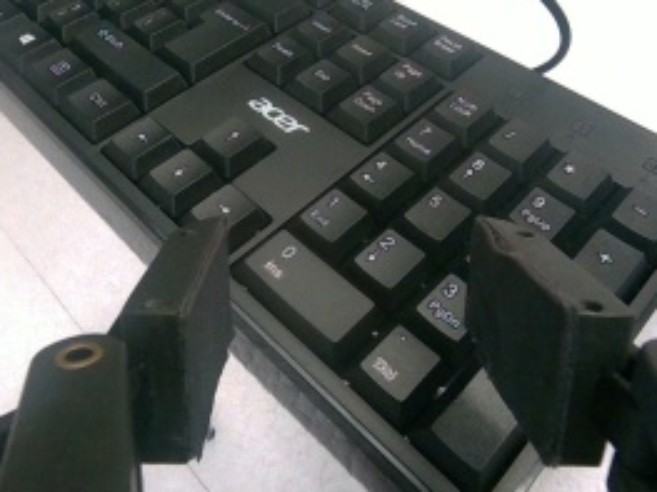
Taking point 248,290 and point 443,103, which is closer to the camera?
point 248,290

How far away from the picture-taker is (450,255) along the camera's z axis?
142mm

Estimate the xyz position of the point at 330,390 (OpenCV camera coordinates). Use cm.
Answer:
(0.0, 3.2, 12.0)

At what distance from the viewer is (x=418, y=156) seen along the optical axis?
0.508ft

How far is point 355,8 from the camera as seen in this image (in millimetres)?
195

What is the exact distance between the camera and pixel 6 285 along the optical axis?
0.485 feet

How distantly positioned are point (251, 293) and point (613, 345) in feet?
0.28

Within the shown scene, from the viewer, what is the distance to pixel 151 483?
12.0 cm

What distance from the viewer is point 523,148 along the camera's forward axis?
0.16 metres

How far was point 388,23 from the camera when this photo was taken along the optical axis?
190 millimetres

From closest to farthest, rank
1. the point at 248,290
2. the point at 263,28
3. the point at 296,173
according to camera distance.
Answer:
the point at 248,290
the point at 296,173
the point at 263,28

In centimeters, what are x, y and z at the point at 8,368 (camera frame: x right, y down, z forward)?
(-8.1, 3.1, 13.4)

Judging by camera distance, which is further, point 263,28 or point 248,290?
point 263,28

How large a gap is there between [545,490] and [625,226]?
0.07m

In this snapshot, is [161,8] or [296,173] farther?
[161,8]

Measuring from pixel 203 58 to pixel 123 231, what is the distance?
0.06 metres

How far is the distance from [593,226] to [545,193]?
1.6 cm

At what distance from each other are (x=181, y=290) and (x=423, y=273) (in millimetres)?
77

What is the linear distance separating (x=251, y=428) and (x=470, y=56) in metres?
0.14

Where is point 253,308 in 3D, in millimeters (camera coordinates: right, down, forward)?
(-18, 15, 131)

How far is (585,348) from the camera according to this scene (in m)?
0.07

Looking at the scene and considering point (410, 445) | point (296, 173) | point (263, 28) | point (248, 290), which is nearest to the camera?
point (410, 445)

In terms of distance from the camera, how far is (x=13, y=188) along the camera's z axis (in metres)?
0.17
